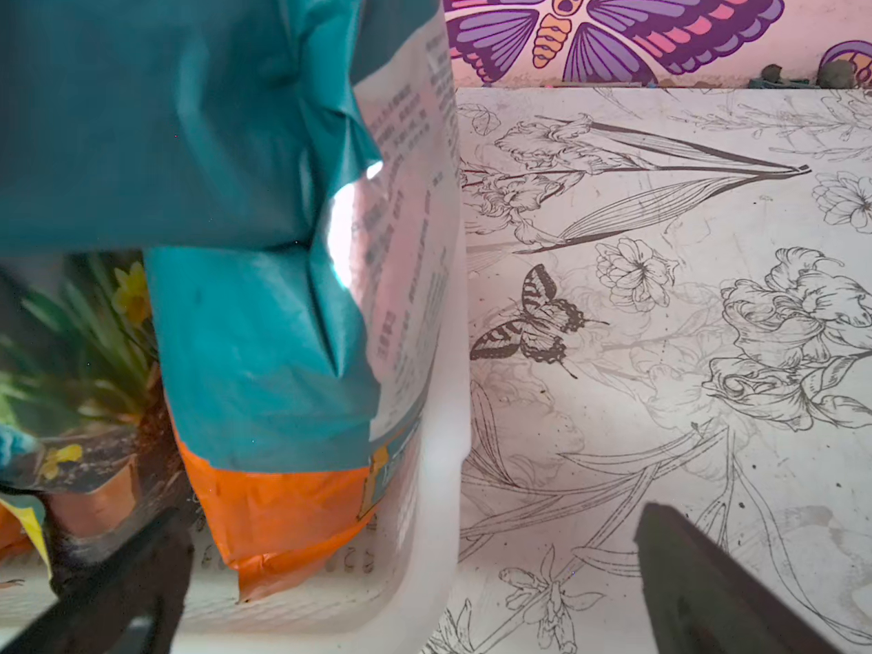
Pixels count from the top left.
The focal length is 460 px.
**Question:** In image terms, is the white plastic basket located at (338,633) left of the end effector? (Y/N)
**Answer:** Y

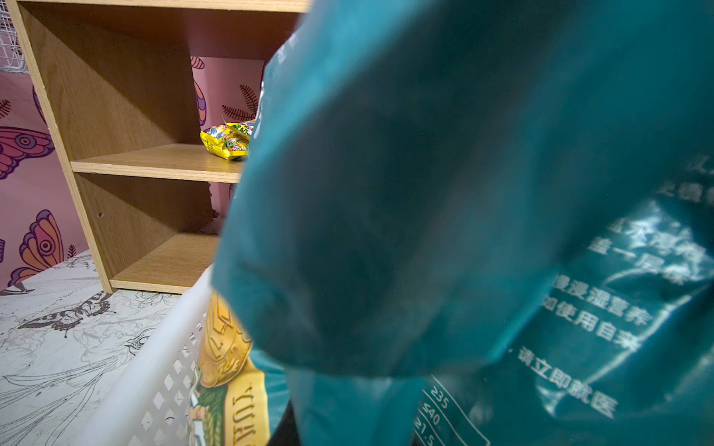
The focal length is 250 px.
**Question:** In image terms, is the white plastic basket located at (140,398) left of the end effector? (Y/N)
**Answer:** Y

